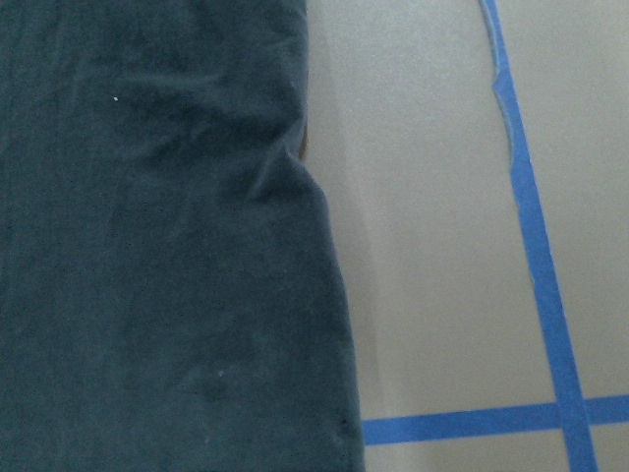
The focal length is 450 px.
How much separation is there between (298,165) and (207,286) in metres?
0.067

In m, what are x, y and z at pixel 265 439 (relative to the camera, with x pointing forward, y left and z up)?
(0.185, 0.020, -0.083)

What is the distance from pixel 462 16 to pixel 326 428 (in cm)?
19.5

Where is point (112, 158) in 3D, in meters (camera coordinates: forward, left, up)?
(0.220, 0.099, 0.037)

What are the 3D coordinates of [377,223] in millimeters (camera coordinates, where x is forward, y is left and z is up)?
(202, -28, 5)

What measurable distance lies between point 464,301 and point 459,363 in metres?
0.025

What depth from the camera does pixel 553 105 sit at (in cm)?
20.1

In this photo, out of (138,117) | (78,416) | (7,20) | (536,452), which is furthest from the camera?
(7,20)

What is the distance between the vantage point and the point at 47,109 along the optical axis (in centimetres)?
23.2

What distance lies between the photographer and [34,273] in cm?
21.6

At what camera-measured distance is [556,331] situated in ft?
0.599

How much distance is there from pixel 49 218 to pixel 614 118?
0.263m

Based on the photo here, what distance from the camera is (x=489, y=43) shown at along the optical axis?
21.1cm

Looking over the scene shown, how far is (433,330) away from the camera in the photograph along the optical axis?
190 millimetres

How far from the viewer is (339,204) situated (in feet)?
0.679

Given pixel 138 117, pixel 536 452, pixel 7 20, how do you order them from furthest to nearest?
pixel 7 20 > pixel 138 117 > pixel 536 452

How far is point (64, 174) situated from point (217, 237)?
88 mm

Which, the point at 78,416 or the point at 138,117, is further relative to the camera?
the point at 138,117

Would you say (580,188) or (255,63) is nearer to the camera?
(580,188)

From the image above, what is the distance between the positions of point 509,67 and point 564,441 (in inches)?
6.28

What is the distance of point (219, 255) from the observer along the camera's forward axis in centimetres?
20.2

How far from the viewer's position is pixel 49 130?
229 mm

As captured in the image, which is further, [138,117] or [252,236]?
[138,117]
